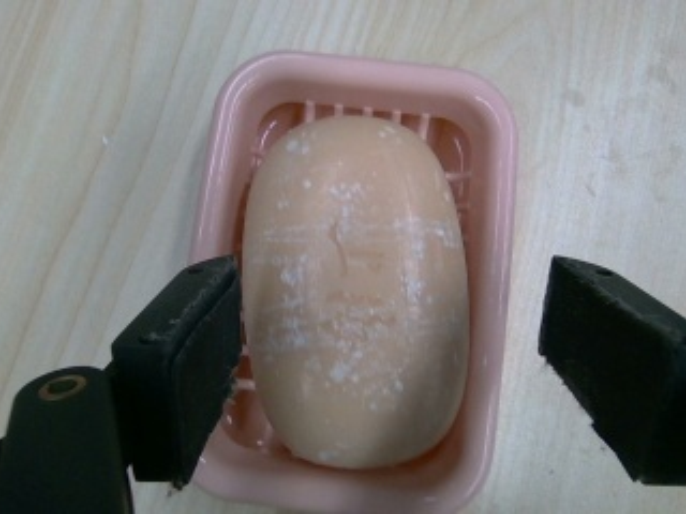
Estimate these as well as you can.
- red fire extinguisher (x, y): Not visible.
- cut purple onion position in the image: No cut purple onion in view.
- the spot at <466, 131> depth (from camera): 135 millimeters.
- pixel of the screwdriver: Not in view.
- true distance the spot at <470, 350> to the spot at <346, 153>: 61 millimeters.
